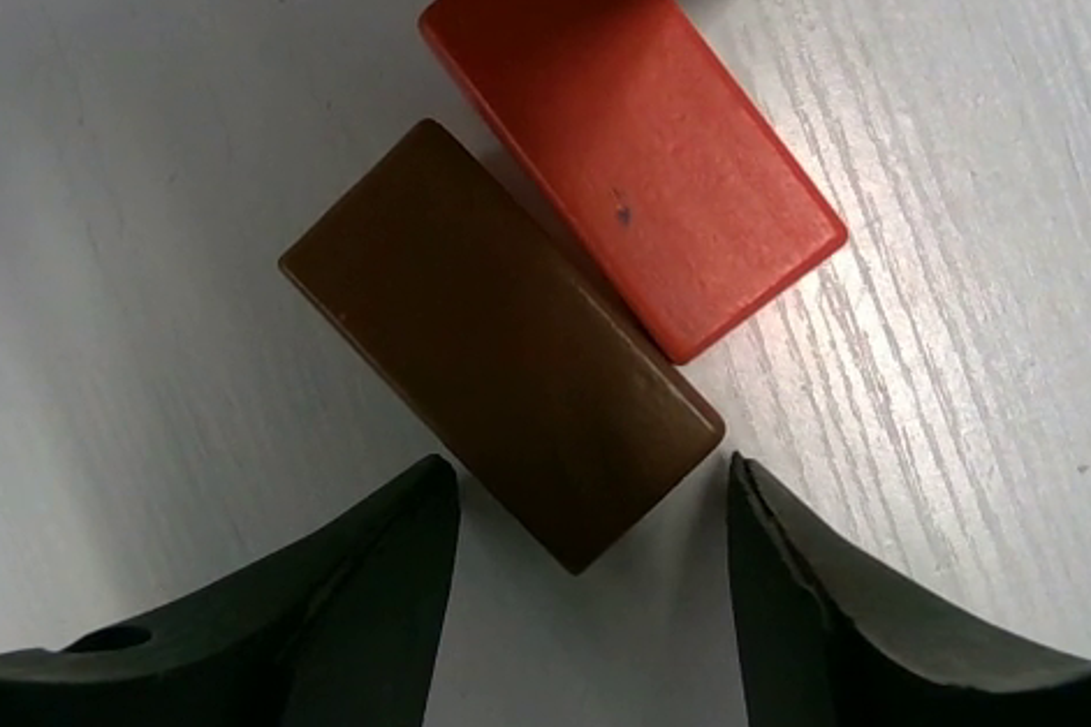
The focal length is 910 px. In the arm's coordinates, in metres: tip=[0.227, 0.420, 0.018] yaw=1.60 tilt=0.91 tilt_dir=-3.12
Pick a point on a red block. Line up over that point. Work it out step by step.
Red block: at (605, 89)
Going straight down, the gripper lands at: (590, 480)
Gap right in the image ≈ 0.003 m
Gap up in the image ≈ 0.055 m
Image right, in the arm's axes = (cos(yaw), sin(yaw)) = (cos(1.60), sin(1.60)) = (-0.029, 1.000)
Image up, in the arm's axes = (-sin(yaw), cos(yaw)) = (-1.000, -0.029)
Move = gap right × image right + gap up × image up = 0.003 × (-0.029, 1.000) + 0.055 × (-1.000, -0.029) = (-0.055, 0.001) m
New position = tip + move = (0.227, 0.420) + (-0.055, 0.001) = (0.172, 0.421) m
Distance to move = √((-0.055)² + 0.001²) = 0.055 m
Lined up to begin with (within 0.02 m)? 0.055 ≥ 0.02, so no
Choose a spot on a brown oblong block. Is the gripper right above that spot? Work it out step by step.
Brown oblong block: at (552, 399)
Going straight down, the gripper lands at: (590, 480)
Gap right in the image ≈ -0.004 m
Gap up in the image ≈ 0.013 m
Image right, in the arm's axes = (cos(yaw), sin(yaw)) = (cos(1.60), sin(1.60)) = (-0.029, 1.000)
Image up, in the arm's axes = (-sin(yaw), cos(yaw)) = (-1.000, -0.029)
Move = gap right × image right + gap up × image up = -0.004 × (-0.029, 1.000) + 0.013 × (-1.000, -0.029) = (-0.013, -0.004) m
New position = tip + move = (0.227, 0.420) + (-0.013, -0.004) = (0.214, 0.416) m
Distance to move = √((-0.013)² + (-0.004)²) = 0.014 m
Lined up (within 0.02 m)? 0.014 < 0.02, so yes
